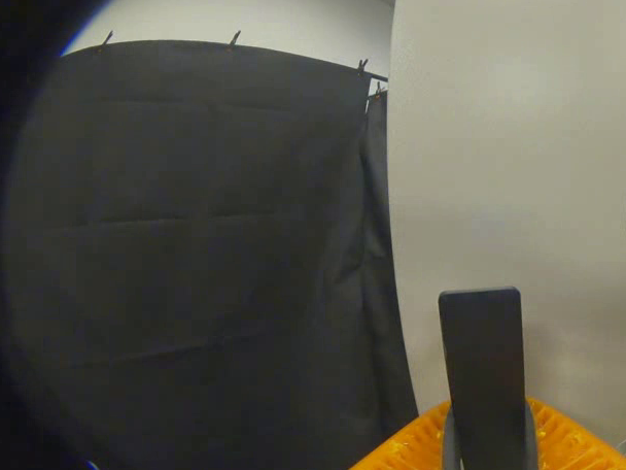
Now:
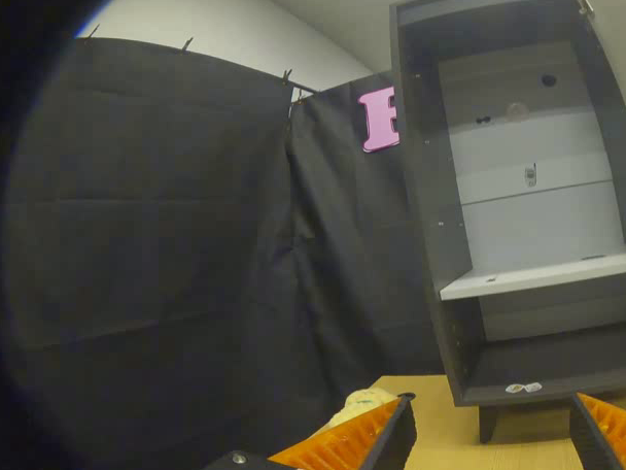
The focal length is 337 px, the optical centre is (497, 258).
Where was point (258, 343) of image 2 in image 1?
[316, 352]
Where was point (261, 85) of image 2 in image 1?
[330, 78]
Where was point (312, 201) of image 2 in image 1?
[382, 217]
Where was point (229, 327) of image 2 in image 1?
[288, 337]
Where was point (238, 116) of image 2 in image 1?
[304, 123]
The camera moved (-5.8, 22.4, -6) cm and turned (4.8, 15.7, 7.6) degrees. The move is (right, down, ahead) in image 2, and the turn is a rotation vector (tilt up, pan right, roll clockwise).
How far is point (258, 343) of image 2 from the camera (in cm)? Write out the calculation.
Same point in image 1: (316, 352)
Lens distortion: too large to triangulate
Estimated depth ~ 79.7 cm
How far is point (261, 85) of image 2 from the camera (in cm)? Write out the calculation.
Same point in image 1: (330, 78)
Lens distortion: too large to triangulate
Estimated depth ~ 97.6 cm
